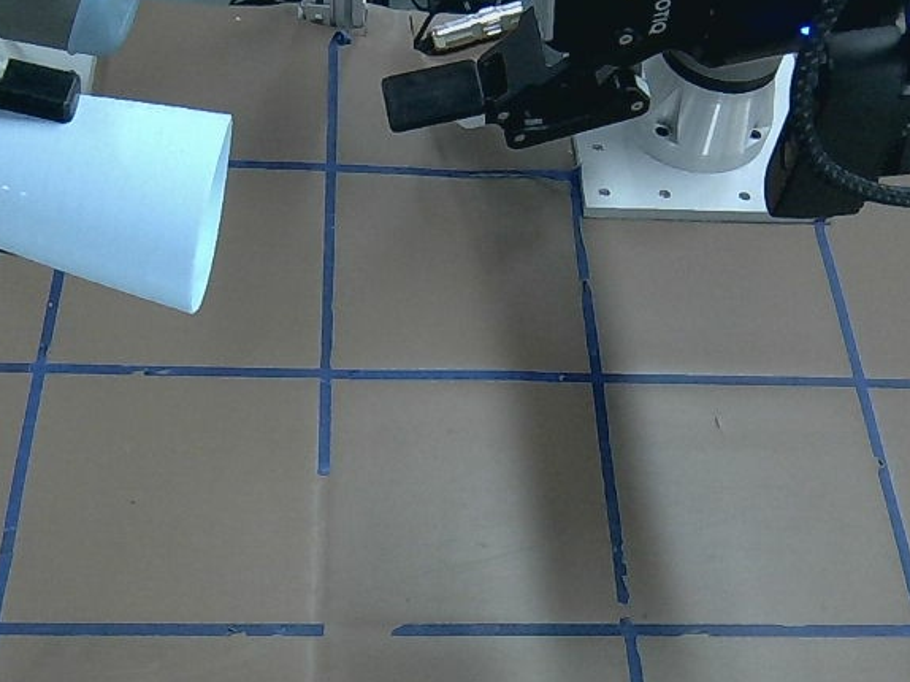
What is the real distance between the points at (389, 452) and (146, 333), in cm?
24.6
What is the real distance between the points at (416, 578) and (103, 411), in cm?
30.5
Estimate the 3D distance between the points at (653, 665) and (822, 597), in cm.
15.2
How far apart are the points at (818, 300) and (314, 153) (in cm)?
50.7
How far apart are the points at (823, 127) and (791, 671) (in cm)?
61.4
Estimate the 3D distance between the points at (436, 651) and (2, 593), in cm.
33.9
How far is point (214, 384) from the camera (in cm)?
95.9
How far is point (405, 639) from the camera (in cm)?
85.2
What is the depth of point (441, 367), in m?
0.98
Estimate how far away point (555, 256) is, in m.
1.05
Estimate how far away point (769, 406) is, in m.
0.98
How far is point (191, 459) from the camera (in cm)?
92.0
